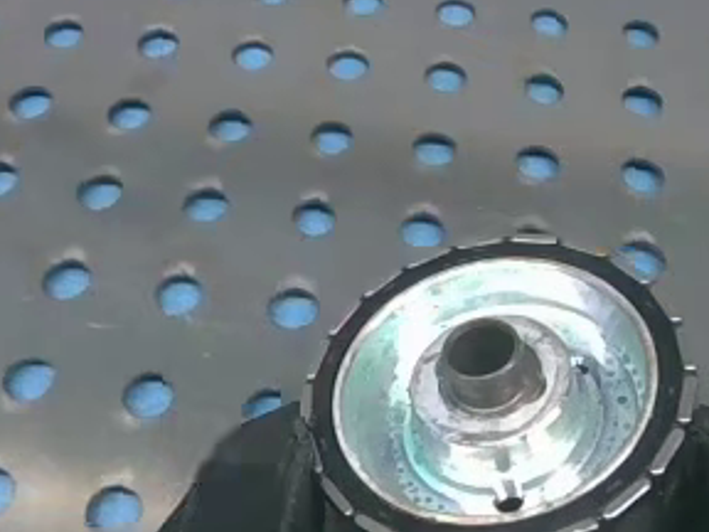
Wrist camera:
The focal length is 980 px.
Give me the depth of the spot at <304, 262>. Measure in m. A rough figure will do. Leave out the unit. -> 0.14
The spot at <70, 284> vs the spot at <180, 1>: is the first one farther from the camera? (Y/N) -> N
How far away from the viewer does the spot at <690, 262> sit in m? A rough figure will do. Leave out the unit. -> 0.14
